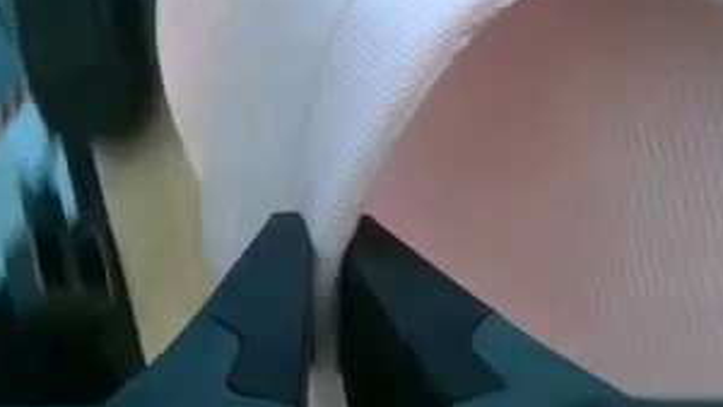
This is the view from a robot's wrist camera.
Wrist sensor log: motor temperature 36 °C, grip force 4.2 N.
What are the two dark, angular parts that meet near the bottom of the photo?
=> The gripper's fingers
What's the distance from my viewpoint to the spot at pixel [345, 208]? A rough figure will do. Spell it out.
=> four inches
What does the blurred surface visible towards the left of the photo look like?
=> It is a plain, pale beige or yellowish surface.
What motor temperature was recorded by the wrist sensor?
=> 36 °C
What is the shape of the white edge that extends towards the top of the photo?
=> Curved
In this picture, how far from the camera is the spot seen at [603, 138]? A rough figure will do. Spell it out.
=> six inches
